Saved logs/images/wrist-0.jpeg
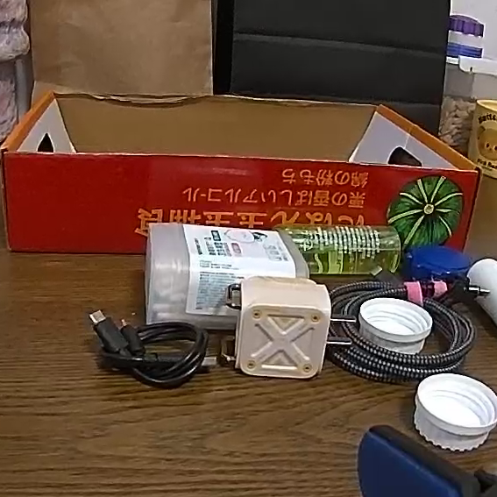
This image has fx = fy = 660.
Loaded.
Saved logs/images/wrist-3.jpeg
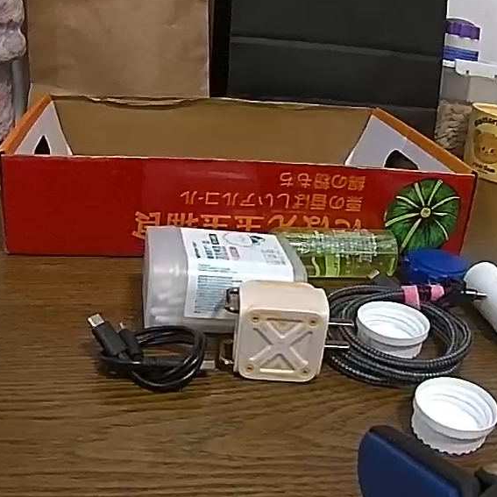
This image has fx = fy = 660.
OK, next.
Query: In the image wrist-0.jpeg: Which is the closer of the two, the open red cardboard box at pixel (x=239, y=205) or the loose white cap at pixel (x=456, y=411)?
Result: loose white cap
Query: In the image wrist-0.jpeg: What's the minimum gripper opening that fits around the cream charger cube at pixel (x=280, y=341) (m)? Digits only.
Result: 0.04
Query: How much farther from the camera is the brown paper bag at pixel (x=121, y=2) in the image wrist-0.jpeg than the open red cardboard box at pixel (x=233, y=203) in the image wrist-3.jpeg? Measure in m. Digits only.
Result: 0.26
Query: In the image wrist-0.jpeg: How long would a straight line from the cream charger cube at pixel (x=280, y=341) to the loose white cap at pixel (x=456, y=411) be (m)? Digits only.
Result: 0.09
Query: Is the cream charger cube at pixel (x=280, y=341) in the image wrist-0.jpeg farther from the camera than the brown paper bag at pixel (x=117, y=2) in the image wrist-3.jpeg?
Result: No.
